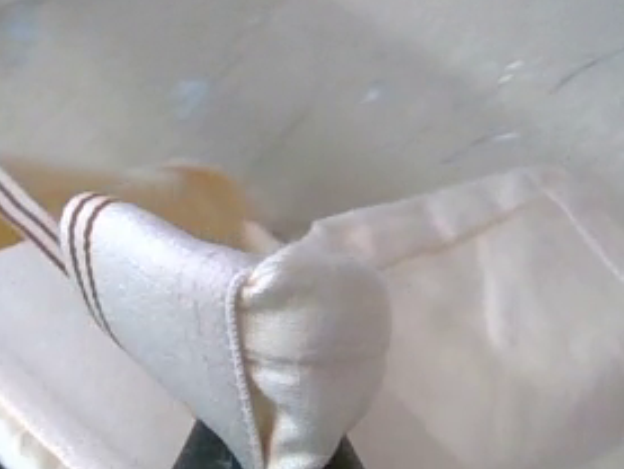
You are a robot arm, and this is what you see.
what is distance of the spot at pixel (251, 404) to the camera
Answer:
roughly 10 centimetres
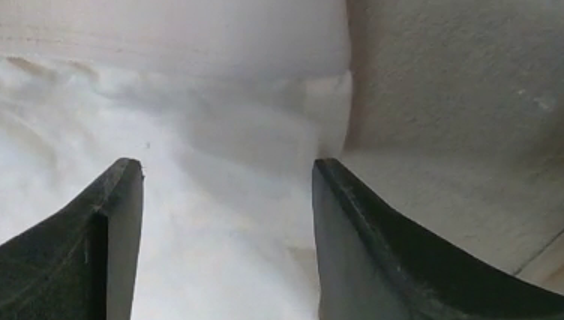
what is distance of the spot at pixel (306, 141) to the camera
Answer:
roughly 16 centimetres
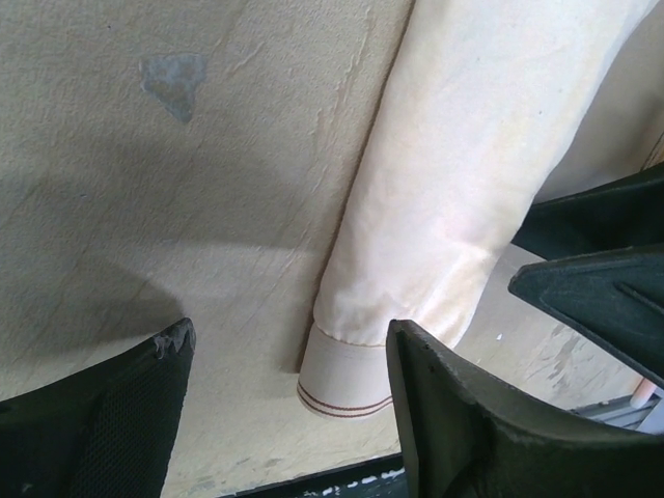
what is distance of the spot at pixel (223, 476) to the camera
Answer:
roughly 21 centimetres
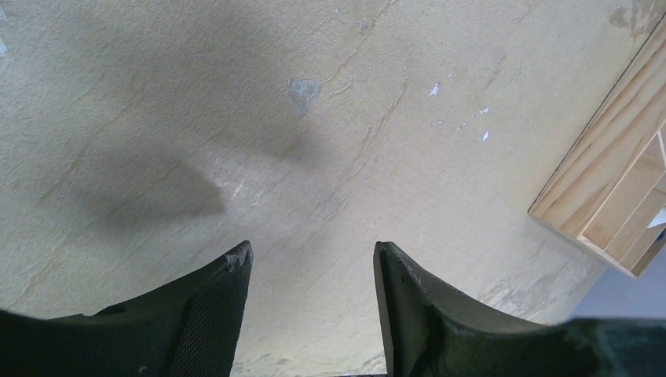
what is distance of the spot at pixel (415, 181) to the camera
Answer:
roughly 22 centimetres
